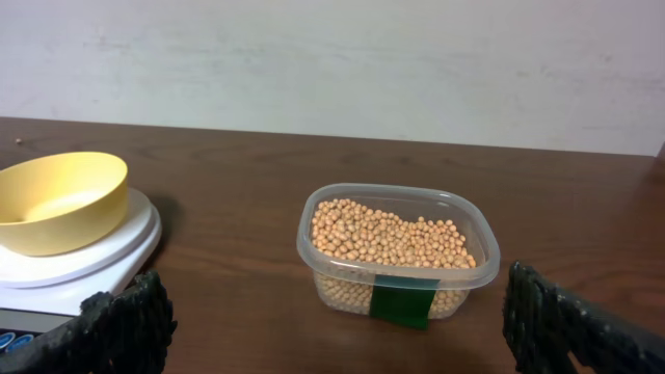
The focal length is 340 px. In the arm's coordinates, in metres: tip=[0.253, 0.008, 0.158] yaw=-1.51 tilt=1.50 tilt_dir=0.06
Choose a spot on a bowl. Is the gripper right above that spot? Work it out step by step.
Bowl: pixel (57, 197)
Spot straight below the gripper: below the image
Error right in the image: about -0.273 m
Error up in the image: about 0.221 m
Image right, in the arm's axes = (cos(yaw), sin(yaw)) = (cos(-1.51), sin(-1.51)) = (0.061, -0.998)
Image up, in the arm's axes = (-sin(yaw), cos(yaw)) = (0.998, 0.061)
Move = error right * image right + error up * image up = -0.273 * (0.061, -0.998) + 0.221 * (0.998, 0.061) = (0.204, 0.286) m
New position = tip + move = (0.253, 0.008) + (0.204, 0.286) = (0.457, 0.294) m
Length of the move = sqrt(0.204^2 + 0.286^2) = 0.351 m
Lined up (within 0.02 m)? 0.351 >= 0.02, so no
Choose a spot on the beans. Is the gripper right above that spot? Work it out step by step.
Beans: pixel (387, 233)
Spot straight below the gripper: below the image
Error right in the image: about 0.054 m
Error up in the image: about 0.180 m
Image right, in the arm's axes = (cos(yaw), sin(yaw)) = (cos(-1.51), sin(-1.51)) = (0.061, -0.998)
Image up, in the arm's axes = (-sin(yaw), cos(yaw)) = (0.998, 0.061)
Move = error right * image right + error up * image up = 0.054 * (0.061, -0.998) + 0.180 * (0.998, 0.061) = (0.183, -0.043) m
New position = tip + move = (0.253, 0.008) + (0.183, -0.043) = (0.436, -0.035) m
Length of the move = sqrt(0.183^2 + (-0.043)^2) = 0.188 m
Lined up (within 0.02 m)? 0.188 >= 0.02, so no
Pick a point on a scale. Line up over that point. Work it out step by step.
Scale: pixel (99, 255)
Spot straight below the gripper: below the image
Error right in the image: about -0.197 m
Error up in the image: about 0.156 m
Image right, in the arm's axes = (cos(yaw), sin(yaw)) = (cos(-1.51), sin(-1.51)) = (0.061, -0.998)
Image up, in the arm's axes = (-sin(yaw), cos(yaw)) = (0.998, 0.061)
Move = error right * image right + error up * image up = -0.197 * (0.061, -0.998) + 0.156 * (0.998, 0.061) = (0.144, 0.206) m
New position = tip + move = (0.253, 0.008) + (0.144, 0.206) = (0.397, 0.214) m
Length of the move = sqrt(0.144^2 + 0.206^2) = 0.251 m
Lined up already (within 0.02 m)? 0.251 >= 0.02, so no
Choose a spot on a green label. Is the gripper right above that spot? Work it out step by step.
Green label: pixel (403, 304)
Spot straight below the gripper: below the image
Error right in the image: about 0.061 m
Error up in the image: about 0.120 m
Image right, in the arm's axes = (cos(yaw), sin(yaw)) = (cos(-1.51), sin(-1.51)) = (0.061, -0.998)
Image up, in the arm's axes = (-sin(yaw), cos(yaw)) = (0.998, 0.061)
Move = error right * image right + error up * image up = 0.061 * (0.061, -0.998) + 0.120 * (0.998, 0.061) = (0.123, -0.054) m
New position = tip + move = (0.253, 0.008) + (0.123, -0.054) = (0.376, -0.046) m
Length of the move = sqrt(0.123^2 + (-0.054)^2) = 0.134 m
Lined up (within 0.02 m)? 0.134 >= 0.02, so no
